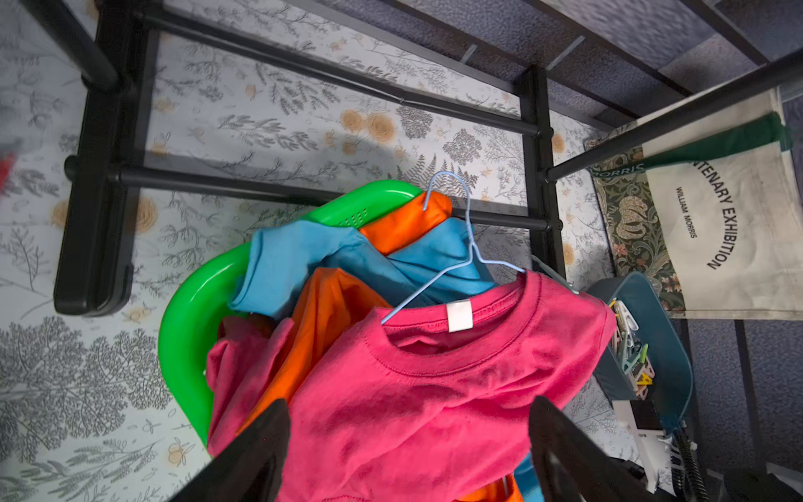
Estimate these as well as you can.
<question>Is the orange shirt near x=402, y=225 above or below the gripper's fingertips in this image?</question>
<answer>Above.</answer>
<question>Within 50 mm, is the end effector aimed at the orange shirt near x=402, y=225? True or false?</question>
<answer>True.</answer>
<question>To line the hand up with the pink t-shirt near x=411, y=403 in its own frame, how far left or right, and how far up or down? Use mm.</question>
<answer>Right by 5 mm, down by 126 mm.</answer>
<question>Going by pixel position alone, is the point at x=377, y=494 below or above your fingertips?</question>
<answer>Below.</answer>
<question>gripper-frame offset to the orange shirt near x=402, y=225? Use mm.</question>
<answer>Left by 3 mm, down by 30 mm, forward by 225 mm.</answer>
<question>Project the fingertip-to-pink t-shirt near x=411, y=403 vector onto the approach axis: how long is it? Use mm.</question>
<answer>93 mm.</answer>
